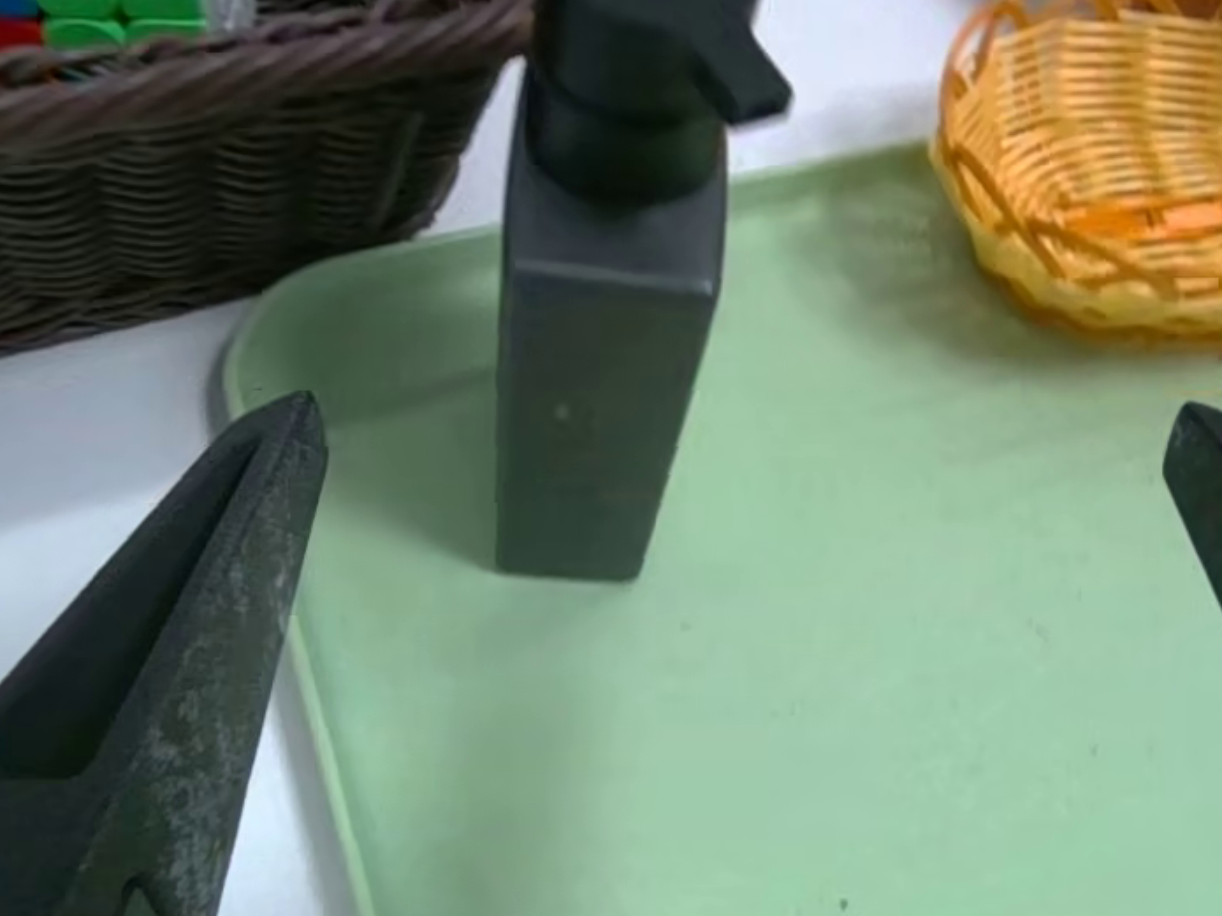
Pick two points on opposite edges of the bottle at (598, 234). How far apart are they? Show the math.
Actual span ≈ 3.3 cm
Opposite edges: (503, 218), (722, 255)
Span in the image = √((722 - 503)² + (255 - 218)²) = 222 px
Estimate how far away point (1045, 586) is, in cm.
26.7
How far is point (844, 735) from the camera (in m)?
0.242
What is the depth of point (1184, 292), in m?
0.264
